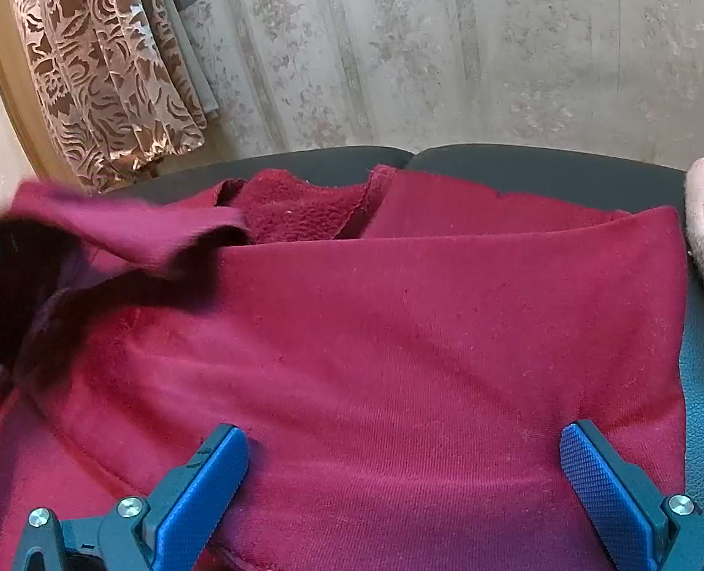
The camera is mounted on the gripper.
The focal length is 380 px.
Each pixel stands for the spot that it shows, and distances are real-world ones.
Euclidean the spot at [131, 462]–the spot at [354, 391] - 99 millimetres.
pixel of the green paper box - No green paper box in this image.
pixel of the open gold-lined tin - No open gold-lined tin in view.
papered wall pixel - [526, 38]
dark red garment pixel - [404, 326]
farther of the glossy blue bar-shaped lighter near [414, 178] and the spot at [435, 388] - No glossy blue bar-shaped lighter in view.
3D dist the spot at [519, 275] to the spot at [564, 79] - 426 millimetres.
